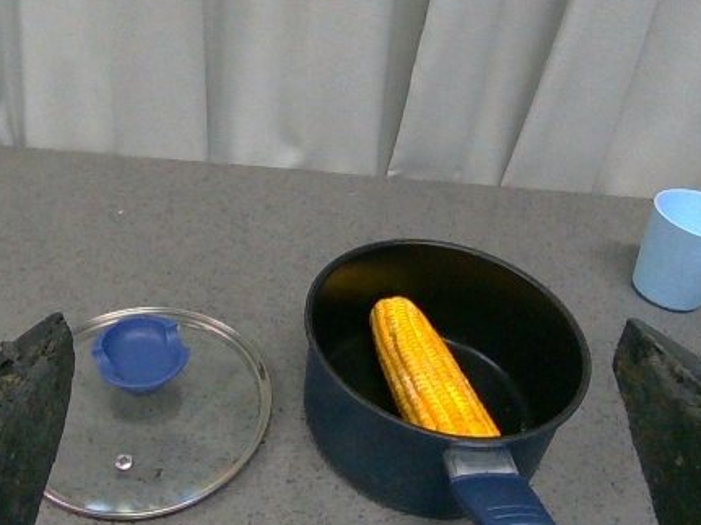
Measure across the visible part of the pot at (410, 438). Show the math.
Real size ≈ 15.0 cm
Opposite edges: (308, 418), (564, 420)
Apparent size = √((564 - 308)² + (420 - 418)²) = 256 px
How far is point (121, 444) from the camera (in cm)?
40.5
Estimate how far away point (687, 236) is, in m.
0.513
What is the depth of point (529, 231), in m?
0.644
